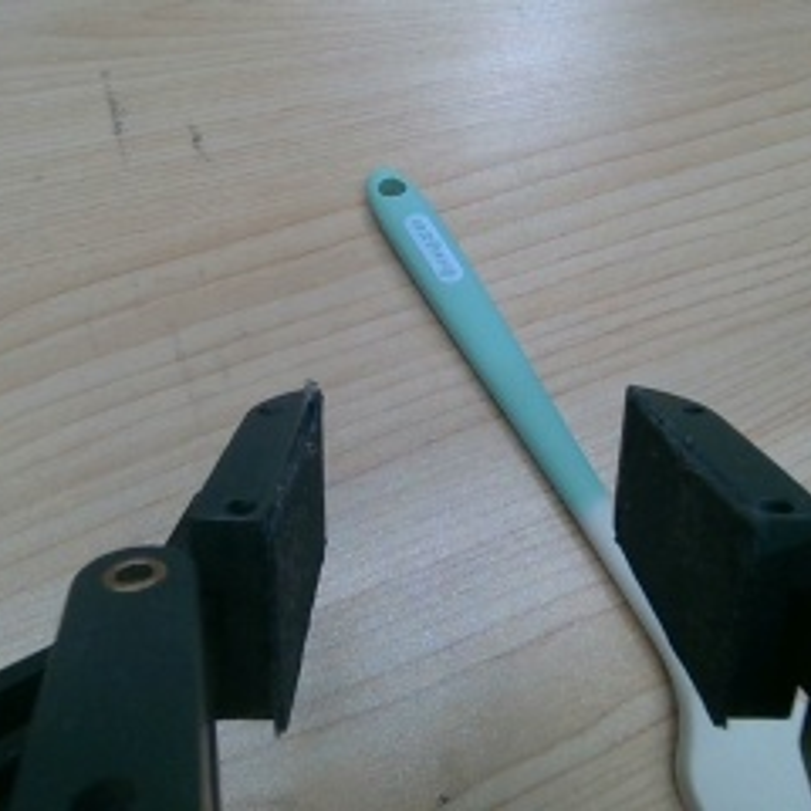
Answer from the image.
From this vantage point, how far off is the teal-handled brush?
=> 13.7 cm.
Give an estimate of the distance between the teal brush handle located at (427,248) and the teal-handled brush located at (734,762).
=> 13.1 cm.
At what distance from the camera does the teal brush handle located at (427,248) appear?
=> 18.8 cm.
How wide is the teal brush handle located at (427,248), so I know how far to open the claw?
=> 1.4 cm.
